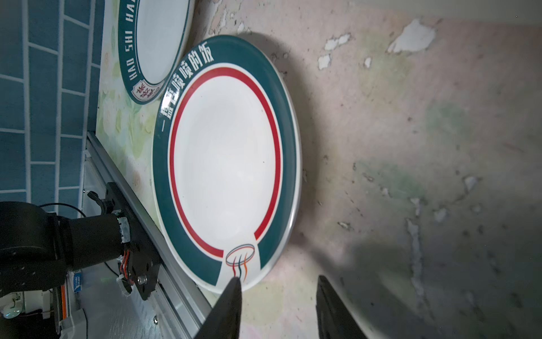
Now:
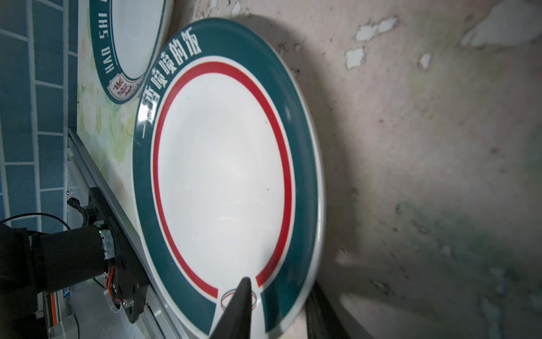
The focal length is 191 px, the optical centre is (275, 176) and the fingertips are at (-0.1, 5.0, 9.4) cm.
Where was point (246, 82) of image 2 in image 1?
[248, 82]
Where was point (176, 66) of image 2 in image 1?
[192, 71]
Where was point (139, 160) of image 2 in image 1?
[159, 149]
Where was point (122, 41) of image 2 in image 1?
[145, 54]
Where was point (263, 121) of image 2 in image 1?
[260, 109]
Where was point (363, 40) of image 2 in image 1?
[329, 49]
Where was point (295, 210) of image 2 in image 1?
[282, 176]
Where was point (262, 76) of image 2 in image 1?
[259, 76]
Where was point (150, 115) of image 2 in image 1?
[169, 112]
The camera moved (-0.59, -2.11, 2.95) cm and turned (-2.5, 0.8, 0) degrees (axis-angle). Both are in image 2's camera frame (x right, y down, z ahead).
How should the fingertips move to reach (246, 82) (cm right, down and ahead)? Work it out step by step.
Same point in image 1: (248, 82)
Lens distortion: small, but non-square pixels can throw off triangulation
Depth ≈ 9.6 cm
Right of the camera ≈ -1.4 cm
Down from the camera ≈ -4.4 cm
Offset = (right, down, depth) − fingertips = (-1.4, -4.4, 9.6) − (-0.1, 5.0, 9.4) = (-1.3, -9.4, 0.2) cm
Would the fingertips close on that exact spot? no
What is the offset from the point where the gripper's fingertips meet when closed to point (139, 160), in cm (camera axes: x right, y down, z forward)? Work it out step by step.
Same point in image 1: (159, 149)
Lens distortion: small, but non-square pixels can throw off triangulation
Depth ≈ 16.6 cm
Right of the camera = (x − centre x) × depth / focal length = (139 − 275) × 16.6 / 191 = -11.8 cm
Down from the camera = (y − centre y) × depth / focal length = (160 − 176) × 16.6 / 191 = -1.4 cm
Offset = (right, down, depth) − fingertips = (-11.8, -1.4, 16.6) − (-0.1, 5.0, 9.4) = (-11.7, -6.4, 7.2) cm
Would the fingertips close on that exact spot? no
